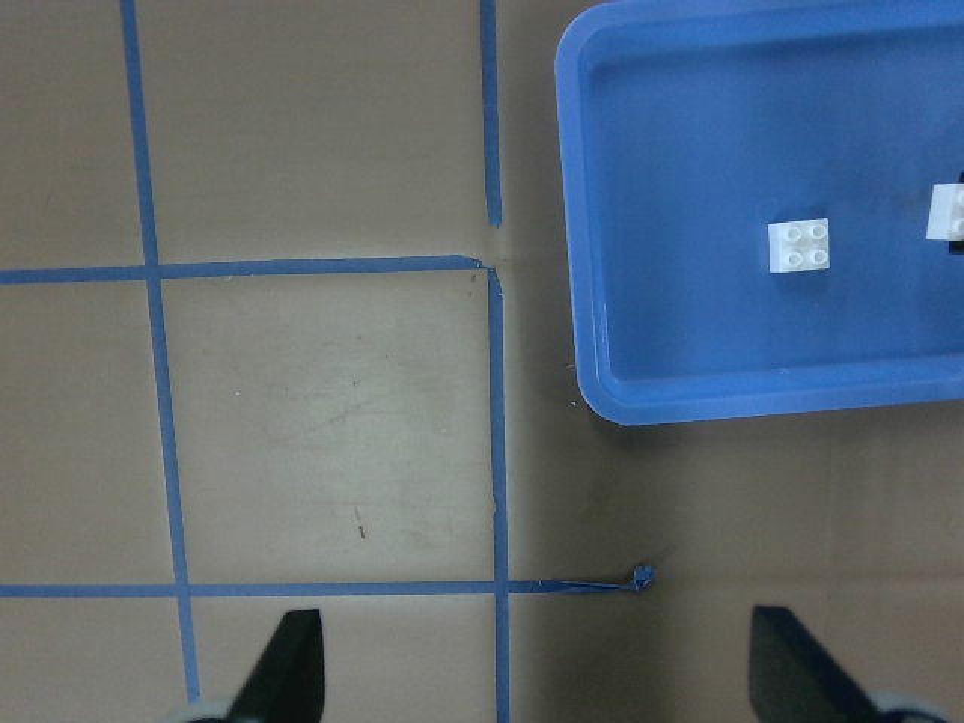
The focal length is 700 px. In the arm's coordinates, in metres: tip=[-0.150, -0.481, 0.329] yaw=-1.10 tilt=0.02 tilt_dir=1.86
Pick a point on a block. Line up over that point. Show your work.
Block: pixel (799, 241)
Going straight down, the gripper lands at: (518, 394)
Error right in the picture ≈ 0.181 m
Error up in the picture ≈ 0.101 m
Picture right, in the arm's axes = (cos(yaw), sin(yaw)) = (cos(-1.10), sin(-1.10)) = (0.454, -0.891)
Picture up, in the arm's axes = (-sin(yaw), cos(yaw)) = (0.891, 0.454)
Move = error right · picture right + error up · picture up = 0.181 · (0.454, -0.891) + 0.101 · (0.891, 0.454) = (0.172, -0.115) m
Goal = tip + move = (-0.150, -0.481) + (0.172, -0.115) = (0.022, -0.596) m
Length of the move = √(0.172² + (-0.115)²) = 0.207 m
Lined up before moving (within 0.02 m)? 0.207 ≥ 0.02, so no
